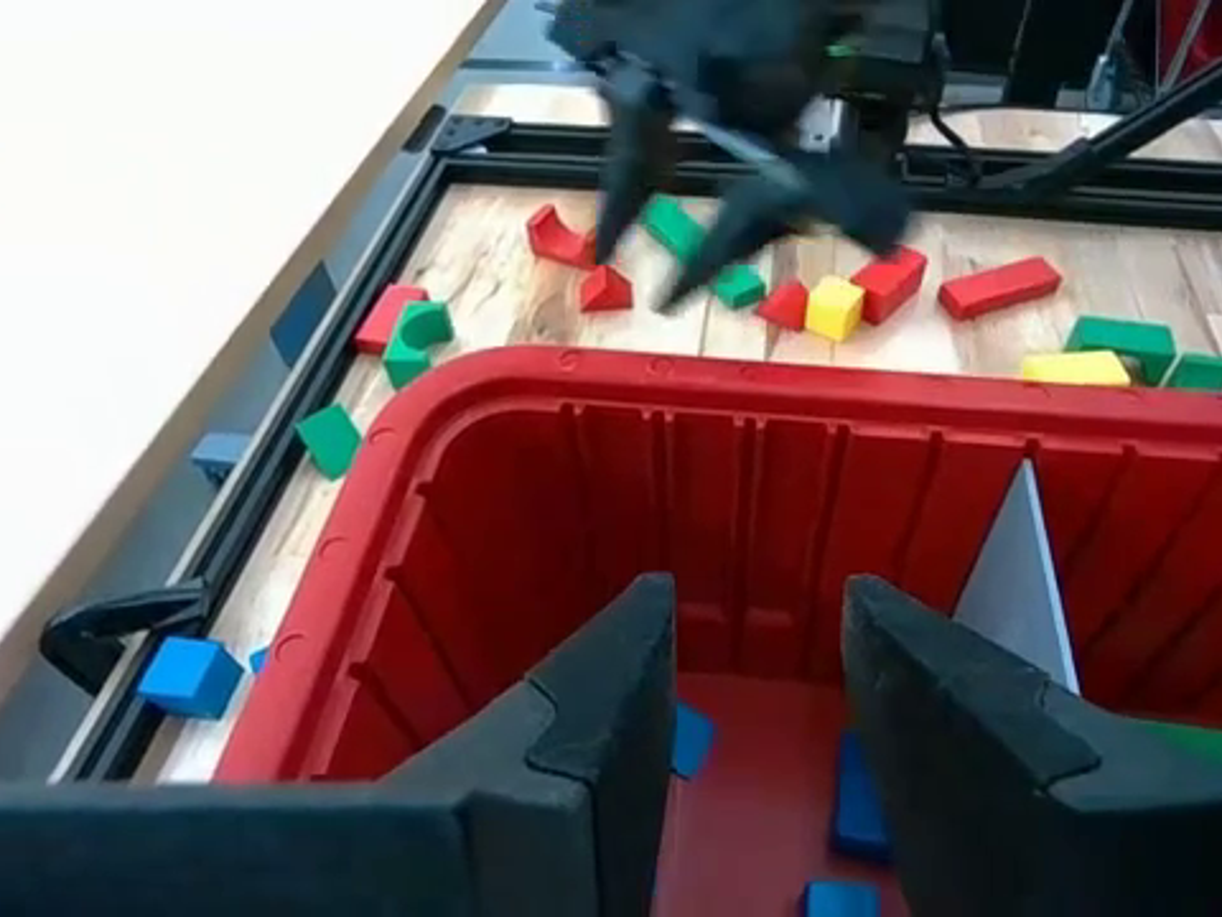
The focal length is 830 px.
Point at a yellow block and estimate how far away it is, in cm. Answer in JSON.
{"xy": [838, 294], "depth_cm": 58.0}
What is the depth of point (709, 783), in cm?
39.0
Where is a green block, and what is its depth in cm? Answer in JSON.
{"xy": [1139, 340], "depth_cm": 54.9}
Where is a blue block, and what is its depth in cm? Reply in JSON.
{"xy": [194, 673], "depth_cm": 40.2}
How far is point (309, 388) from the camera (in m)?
0.551
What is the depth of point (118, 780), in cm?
39.3
